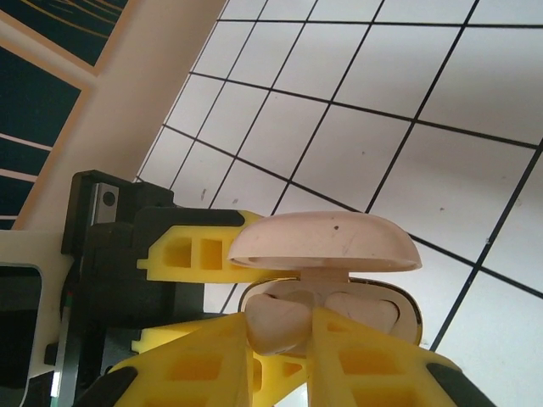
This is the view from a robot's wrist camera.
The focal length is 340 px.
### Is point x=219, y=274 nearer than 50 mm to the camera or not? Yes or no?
no

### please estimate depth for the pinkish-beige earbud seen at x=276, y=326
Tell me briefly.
The camera is separated from the pinkish-beige earbud seen at x=276, y=326 by 3 in.

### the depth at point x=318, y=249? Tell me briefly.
Relative to the camera, point x=318, y=249 sits at a depth of 3 in.

